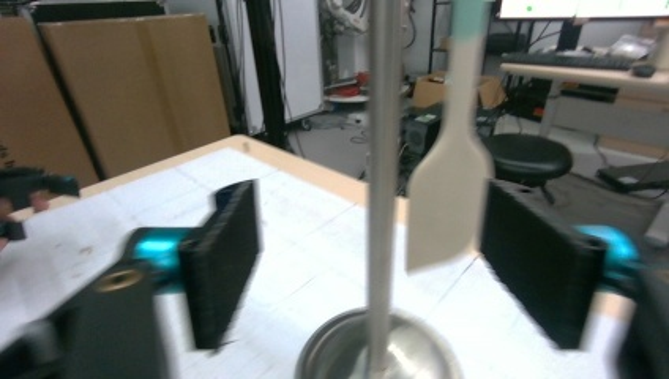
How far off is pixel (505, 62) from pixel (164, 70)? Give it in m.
1.64 meters.
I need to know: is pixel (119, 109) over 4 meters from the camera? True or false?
False.
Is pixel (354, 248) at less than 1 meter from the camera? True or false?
True.
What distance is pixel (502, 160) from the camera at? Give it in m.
1.07 meters.
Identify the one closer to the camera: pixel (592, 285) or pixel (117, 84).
Pixel (592, 285).
